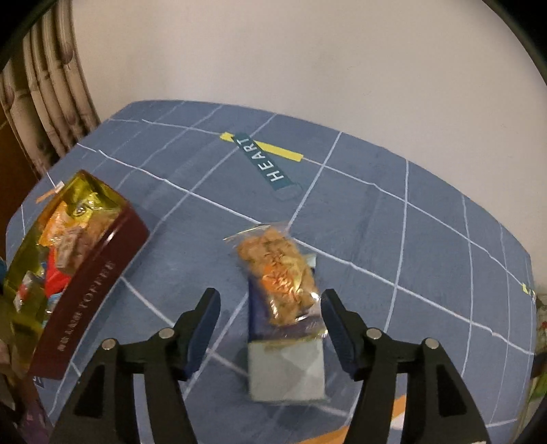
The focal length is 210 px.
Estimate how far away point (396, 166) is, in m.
0.272
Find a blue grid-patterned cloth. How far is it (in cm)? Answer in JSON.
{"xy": [413, 256], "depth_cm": 18.9}
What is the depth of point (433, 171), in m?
0.268
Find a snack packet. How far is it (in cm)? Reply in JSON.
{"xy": [274, 261], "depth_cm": 14.7}
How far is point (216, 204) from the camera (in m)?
0.224
